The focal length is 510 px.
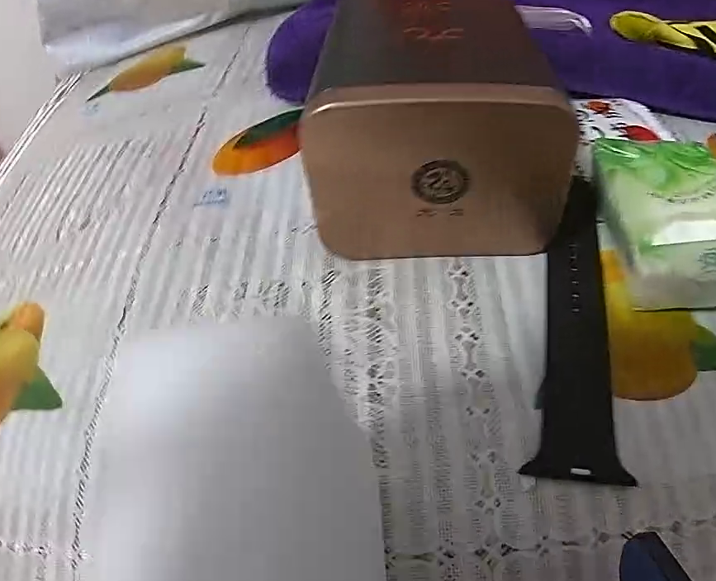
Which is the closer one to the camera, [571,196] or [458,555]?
[458,555]

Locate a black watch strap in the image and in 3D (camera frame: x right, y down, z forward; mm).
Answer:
[579, 356], at (67, 19, 142)

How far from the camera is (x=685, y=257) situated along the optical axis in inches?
5.25

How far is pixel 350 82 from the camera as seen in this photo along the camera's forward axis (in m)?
0.139

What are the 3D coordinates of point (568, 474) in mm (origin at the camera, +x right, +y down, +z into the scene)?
(56, 48, 120)

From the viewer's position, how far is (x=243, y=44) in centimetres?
32.2

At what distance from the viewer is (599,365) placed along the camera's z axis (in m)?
0.140

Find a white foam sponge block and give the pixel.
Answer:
(236, 530)

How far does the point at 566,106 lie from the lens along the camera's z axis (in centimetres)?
12.9

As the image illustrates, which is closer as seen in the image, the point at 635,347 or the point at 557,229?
the point at 635,347

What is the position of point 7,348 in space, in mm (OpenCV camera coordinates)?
(-152, 15, 180)

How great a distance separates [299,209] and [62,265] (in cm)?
11.3

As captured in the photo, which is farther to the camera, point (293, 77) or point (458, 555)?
point (293, 77)

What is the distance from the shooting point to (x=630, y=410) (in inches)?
5.11

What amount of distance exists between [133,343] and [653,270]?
0.551 feet

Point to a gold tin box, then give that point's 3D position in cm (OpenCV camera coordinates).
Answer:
(434, 158), at (2.1, -3.9, 14.5)

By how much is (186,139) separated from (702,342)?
0.821ft

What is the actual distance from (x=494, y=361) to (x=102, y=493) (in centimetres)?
12.8

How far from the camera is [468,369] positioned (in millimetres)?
146

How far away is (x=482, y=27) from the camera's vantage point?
0.162m
